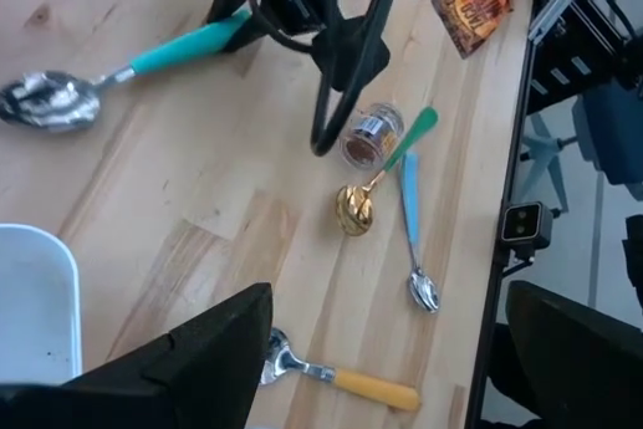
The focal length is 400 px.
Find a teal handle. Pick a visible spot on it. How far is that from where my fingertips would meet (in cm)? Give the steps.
Where the fingertips would meet: at (391, 298), depth ≈ 11.0 cm
Teal handle: at (197, 44), depth ≈ 29.5 cm
Ahead = object depth - fingertip depth = 29.5 - 11.0 = 18.5 cm
Right of the fingertips ≈ -12.6 cm
Down from the fingertips ≈ -15.4 cm
Total distance = √(ahead² + right² + down²) = √(18.5² + (-12.6)² + (-15.4)²) = 27.2 cm
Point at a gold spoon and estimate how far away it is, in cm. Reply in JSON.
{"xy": [355, 203], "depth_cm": 33.9}
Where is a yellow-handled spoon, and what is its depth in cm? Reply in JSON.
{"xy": [371, 387], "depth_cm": 33.4}
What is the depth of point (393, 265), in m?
0.38
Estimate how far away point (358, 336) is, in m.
0.34
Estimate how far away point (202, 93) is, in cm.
30.8
